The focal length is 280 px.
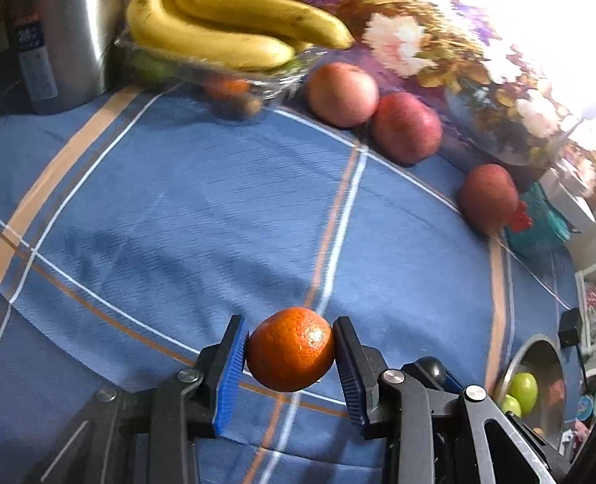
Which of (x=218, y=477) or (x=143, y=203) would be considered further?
(x=143, y=203)

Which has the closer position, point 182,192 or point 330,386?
point 330,386

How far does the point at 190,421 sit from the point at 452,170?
0.369 m

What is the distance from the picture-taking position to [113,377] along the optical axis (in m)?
0.119

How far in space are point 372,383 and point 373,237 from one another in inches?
6.19

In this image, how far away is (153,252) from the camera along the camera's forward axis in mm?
158

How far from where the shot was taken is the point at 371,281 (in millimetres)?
201

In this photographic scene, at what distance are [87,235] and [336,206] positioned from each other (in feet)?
0.603

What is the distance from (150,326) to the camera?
140mm

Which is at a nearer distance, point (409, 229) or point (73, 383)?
point (73, 383)

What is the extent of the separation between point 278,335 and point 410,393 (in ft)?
0.173

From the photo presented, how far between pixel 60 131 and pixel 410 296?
32.9cm

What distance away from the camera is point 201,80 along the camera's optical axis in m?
0.203

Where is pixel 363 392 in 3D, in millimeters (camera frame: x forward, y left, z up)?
(70, -19, -43)

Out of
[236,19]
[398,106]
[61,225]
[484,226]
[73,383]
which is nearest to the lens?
[73,383]

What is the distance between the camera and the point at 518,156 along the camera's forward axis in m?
0.277

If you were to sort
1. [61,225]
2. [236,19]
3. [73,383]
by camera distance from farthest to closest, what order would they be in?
[236,19] → [61,225] → [73,383]

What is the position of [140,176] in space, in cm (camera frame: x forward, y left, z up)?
(17.5, 11.2, 4.7)

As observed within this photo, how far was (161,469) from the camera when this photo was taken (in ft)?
0.129

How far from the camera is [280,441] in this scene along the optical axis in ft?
0.446

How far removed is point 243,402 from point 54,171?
21.6 cm

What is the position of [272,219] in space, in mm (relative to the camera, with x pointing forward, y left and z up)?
(196, 18, 16)

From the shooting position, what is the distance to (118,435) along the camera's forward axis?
0.049 m
